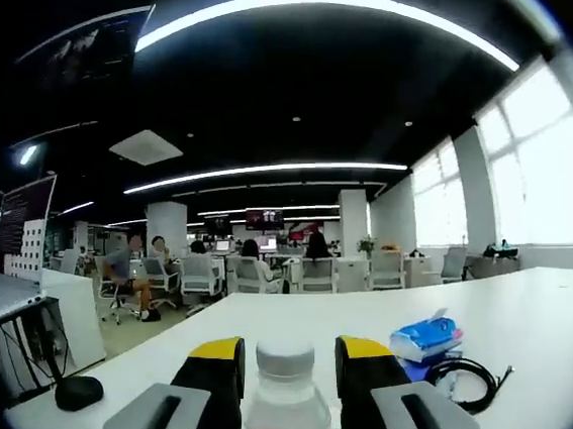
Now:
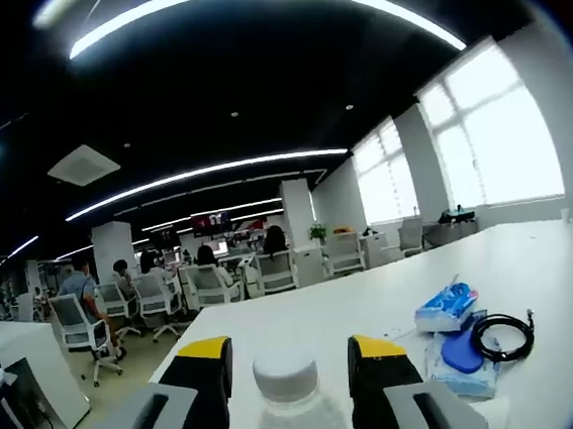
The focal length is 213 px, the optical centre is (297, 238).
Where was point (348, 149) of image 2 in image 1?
[407, 166]
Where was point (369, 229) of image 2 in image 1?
[416, 251]
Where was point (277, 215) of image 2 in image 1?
[333, 222]
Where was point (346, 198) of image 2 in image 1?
[400, 215]
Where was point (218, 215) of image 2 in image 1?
[272, 213]
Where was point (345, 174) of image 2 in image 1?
[403, 191]
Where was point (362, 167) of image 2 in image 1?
[419, 186]
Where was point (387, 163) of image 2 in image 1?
[443, 185]
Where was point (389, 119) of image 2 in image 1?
[448, 140]
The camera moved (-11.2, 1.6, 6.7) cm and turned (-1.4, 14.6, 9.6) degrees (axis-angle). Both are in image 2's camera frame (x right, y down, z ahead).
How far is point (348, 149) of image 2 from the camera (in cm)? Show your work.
Same point in image 1: (407, 166)
Lens distortion: too large to triangulate
Depth ≈ 512.6 cm
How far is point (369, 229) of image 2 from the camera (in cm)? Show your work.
Same point in image 1: (416, 251)
Lens distortion: too large to triangulate
Depth ≈ 381.2 cm
